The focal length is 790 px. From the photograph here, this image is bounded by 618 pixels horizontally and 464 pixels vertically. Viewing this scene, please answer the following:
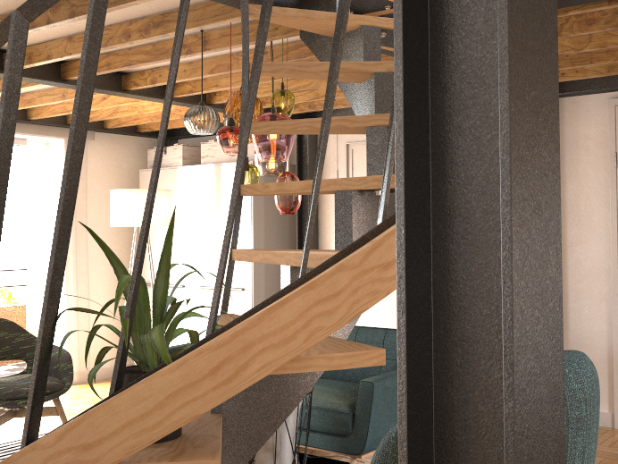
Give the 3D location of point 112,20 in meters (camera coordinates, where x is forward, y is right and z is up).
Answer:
(4.14, -1.02, 1.10)

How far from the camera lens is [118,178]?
7883 millimetres

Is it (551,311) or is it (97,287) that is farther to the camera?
(97,287)

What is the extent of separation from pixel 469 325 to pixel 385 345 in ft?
13.5

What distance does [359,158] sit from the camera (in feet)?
22.4

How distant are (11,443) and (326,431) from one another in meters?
2.30

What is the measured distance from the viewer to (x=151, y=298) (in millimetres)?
7694

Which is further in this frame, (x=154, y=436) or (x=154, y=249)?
(x=154, y=249)

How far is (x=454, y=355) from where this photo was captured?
0.88 meters

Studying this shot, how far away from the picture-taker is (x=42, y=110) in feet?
22.5

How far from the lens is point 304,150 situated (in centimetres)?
711

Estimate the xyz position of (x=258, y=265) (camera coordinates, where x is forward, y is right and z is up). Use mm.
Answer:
(6907, -433, -284)

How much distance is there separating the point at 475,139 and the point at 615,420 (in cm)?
515

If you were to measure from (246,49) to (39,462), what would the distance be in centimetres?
165

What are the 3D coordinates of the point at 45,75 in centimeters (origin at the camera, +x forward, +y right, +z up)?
(509, -166, 99)

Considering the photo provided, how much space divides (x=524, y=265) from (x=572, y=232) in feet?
16.8

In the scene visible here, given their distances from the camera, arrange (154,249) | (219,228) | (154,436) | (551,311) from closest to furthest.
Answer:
1. (551,311)
2. (154,436)
3. (219,228)
4. (154,249)

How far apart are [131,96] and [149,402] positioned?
13.5 feet

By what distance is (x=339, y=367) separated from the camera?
6.22ft

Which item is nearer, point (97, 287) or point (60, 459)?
point (60, 459)

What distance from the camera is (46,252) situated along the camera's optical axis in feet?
23.8

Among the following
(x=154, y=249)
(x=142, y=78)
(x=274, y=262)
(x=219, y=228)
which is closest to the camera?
(x=274, y=262)

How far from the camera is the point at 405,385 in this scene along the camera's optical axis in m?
0.86
